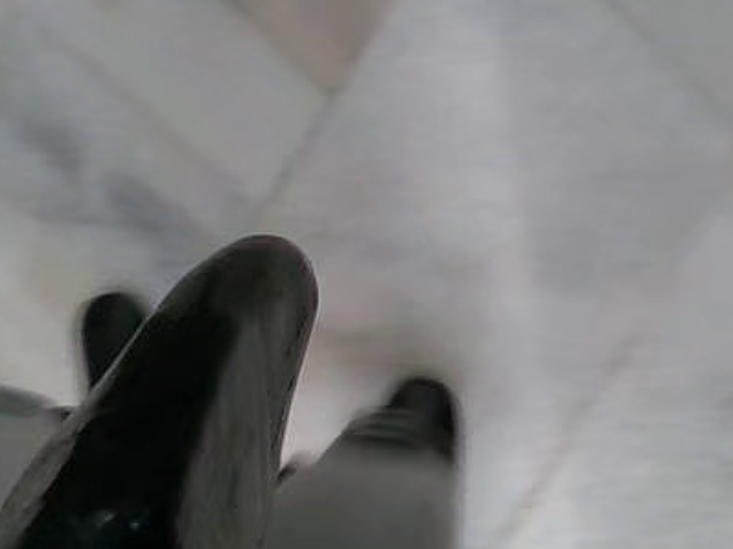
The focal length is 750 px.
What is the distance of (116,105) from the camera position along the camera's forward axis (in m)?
0.629

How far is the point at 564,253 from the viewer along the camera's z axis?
23.11 inches

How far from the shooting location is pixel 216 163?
62.0cm

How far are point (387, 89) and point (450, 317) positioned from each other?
0.628 ft

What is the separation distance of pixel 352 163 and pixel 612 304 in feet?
0.781

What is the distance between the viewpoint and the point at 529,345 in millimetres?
594

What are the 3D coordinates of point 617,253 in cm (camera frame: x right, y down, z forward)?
(20.1, -1.7, 58.2)

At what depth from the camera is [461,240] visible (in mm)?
597

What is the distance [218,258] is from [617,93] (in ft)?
1.810

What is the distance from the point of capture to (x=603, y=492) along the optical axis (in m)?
0.588

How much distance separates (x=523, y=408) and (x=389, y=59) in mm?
300

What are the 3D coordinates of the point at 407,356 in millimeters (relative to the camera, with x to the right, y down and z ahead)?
(34, 66, 607)

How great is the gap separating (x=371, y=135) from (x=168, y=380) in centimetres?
54.9

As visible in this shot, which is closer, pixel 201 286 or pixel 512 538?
pixel 201 286

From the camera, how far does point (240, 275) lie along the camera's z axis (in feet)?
0.279

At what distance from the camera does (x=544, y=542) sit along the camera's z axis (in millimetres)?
596

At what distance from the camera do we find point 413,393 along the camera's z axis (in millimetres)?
593

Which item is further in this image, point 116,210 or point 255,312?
point 116,210

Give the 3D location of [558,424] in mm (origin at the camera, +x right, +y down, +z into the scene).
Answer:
(154, 119, 592)

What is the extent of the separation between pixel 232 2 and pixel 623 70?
323 mm

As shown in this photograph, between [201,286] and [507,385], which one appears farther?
[507,385]
